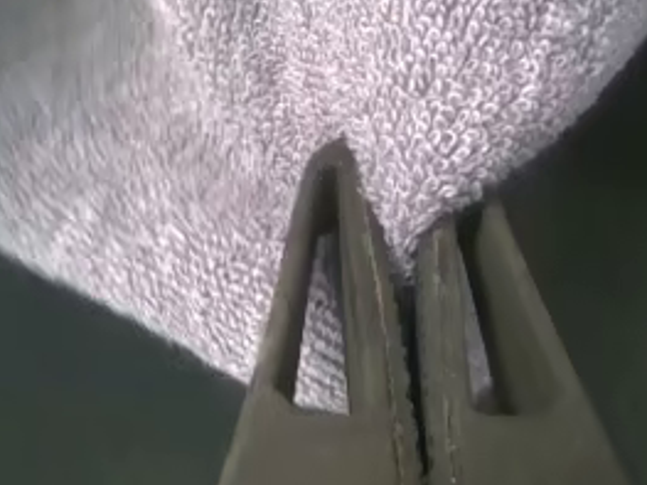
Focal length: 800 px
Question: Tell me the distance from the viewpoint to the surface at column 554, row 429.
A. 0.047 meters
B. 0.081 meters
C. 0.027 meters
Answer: B

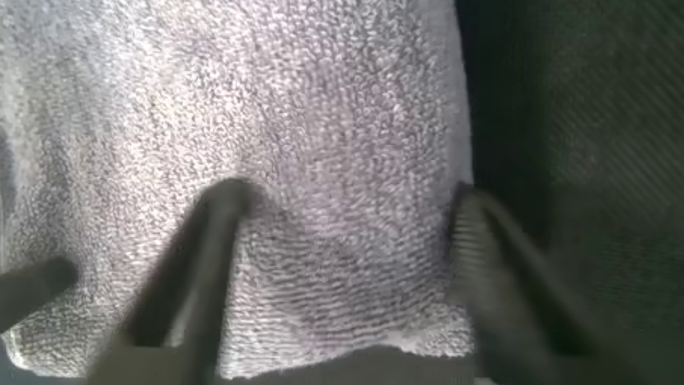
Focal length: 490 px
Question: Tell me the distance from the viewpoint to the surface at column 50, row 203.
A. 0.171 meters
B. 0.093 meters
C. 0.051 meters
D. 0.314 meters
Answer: A

